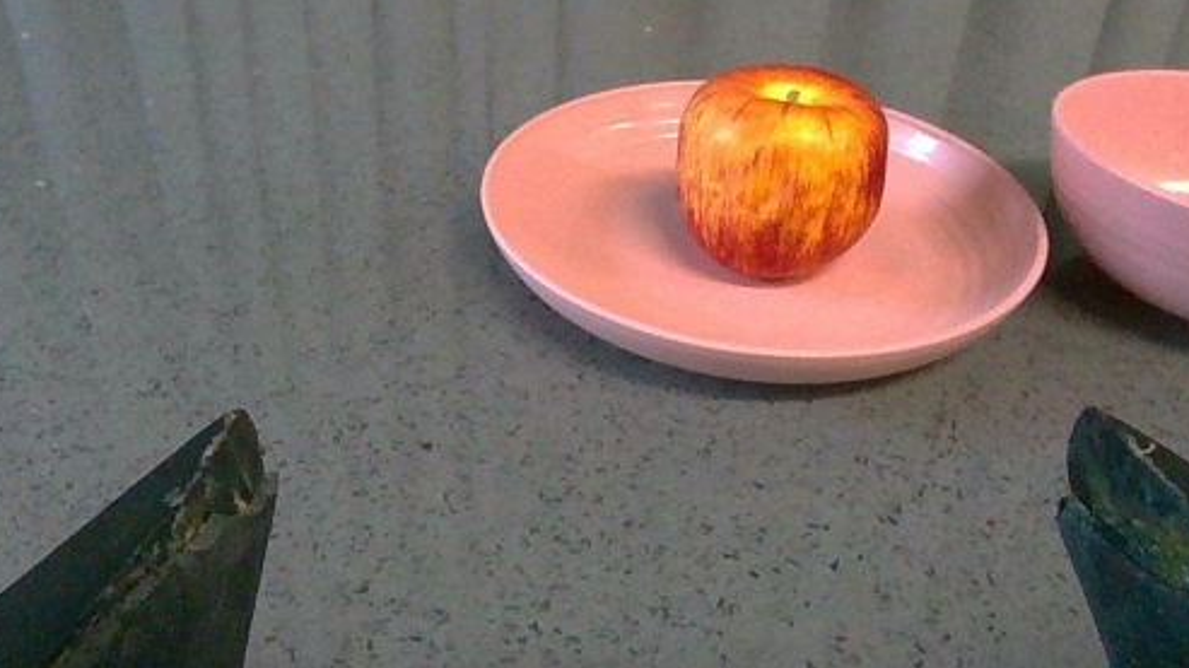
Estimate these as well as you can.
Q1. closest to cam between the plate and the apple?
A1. apple

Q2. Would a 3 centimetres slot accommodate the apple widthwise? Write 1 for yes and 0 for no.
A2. 0

